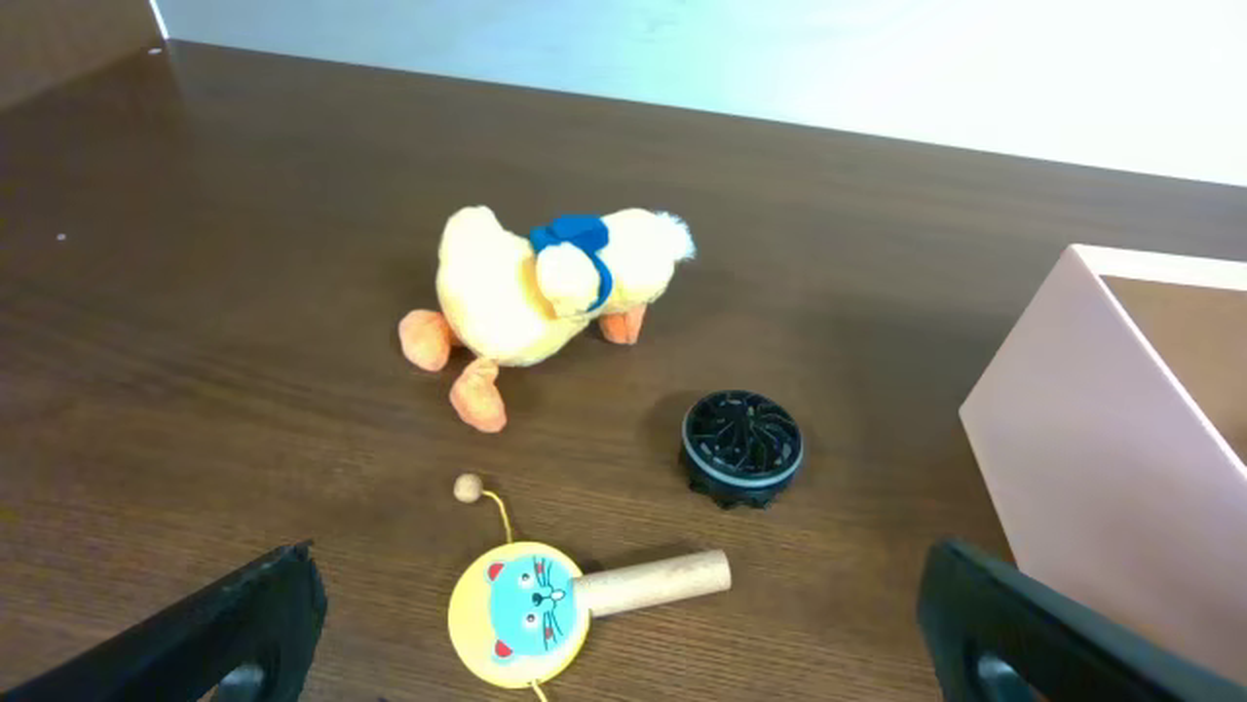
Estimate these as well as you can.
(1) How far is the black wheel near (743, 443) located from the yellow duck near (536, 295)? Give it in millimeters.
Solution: 110 millimeters
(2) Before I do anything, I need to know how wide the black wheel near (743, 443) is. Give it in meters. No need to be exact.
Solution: 0.05 meters
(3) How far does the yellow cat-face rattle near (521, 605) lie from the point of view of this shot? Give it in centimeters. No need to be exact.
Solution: 22 centimeters
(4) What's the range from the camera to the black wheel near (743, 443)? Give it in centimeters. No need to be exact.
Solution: 27 centimeters
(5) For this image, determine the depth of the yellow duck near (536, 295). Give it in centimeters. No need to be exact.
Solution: 28 centimeters
